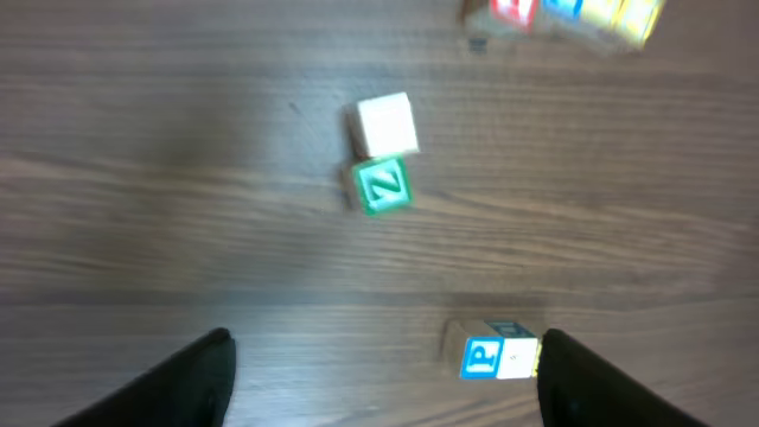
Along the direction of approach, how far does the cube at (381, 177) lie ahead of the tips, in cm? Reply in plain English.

The remaining forward travel before the fingers are even with the cube at (381, 177) is 13.8 cm.

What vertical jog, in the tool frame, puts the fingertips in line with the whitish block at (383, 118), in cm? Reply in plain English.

The TCP, moving up or down in the gripper frame to center on the whitish block at (383, 118), needs to go 2.5 cm up.

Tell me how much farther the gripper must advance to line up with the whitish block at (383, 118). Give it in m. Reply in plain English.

Along the tool axis, the whitish block at (383, 118) sits beyond the tool tip by 0.148 m.

